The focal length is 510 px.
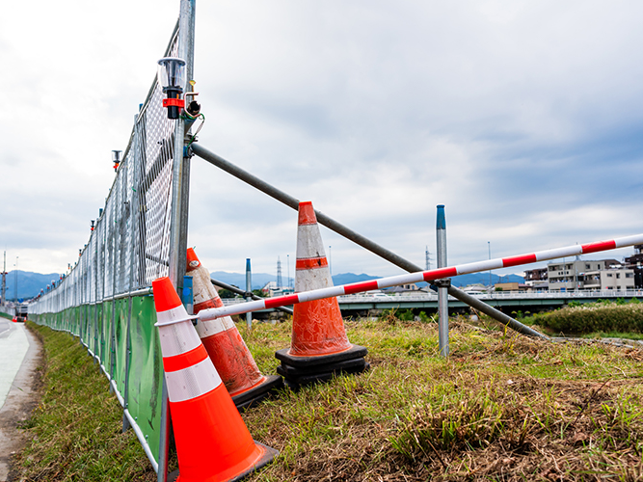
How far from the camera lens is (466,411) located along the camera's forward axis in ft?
8.25

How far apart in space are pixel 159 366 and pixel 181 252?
0.81 metres

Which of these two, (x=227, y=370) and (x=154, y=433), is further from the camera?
(x=227, y=370)

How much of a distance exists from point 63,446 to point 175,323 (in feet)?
9.18

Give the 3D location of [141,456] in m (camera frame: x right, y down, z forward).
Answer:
(-1.42, 1.70, 4.08)

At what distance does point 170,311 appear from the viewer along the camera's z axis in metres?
3.12

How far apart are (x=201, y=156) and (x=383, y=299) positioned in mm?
39639

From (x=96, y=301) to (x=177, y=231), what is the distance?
24.7 feet

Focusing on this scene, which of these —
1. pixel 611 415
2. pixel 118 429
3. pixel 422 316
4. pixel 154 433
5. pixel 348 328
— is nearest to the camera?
pixel 611 415

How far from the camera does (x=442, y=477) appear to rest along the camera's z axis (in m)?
2.23

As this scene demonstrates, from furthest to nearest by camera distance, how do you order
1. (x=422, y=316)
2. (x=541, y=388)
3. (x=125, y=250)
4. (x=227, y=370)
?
(x=422, y=316), (x=125, y=250), (x=227, y=370), (x=541, y=388)

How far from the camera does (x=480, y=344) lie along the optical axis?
517 cm

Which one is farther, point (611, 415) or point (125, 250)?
point (125, 250)

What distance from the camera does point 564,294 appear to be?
53072 millimetres

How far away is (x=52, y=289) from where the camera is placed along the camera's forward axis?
108 feet

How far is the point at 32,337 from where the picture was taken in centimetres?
2718

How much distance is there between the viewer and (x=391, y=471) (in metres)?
2.43

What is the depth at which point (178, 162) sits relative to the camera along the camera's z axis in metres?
3.59

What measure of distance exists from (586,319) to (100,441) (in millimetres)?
40614

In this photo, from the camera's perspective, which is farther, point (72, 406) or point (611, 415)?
point (72, 406)

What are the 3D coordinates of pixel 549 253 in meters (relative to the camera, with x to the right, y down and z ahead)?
(1.35, 0.07, 3.00)

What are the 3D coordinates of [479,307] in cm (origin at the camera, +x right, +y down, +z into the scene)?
(176, 74, 564)

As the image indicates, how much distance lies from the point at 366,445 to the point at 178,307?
138 cm
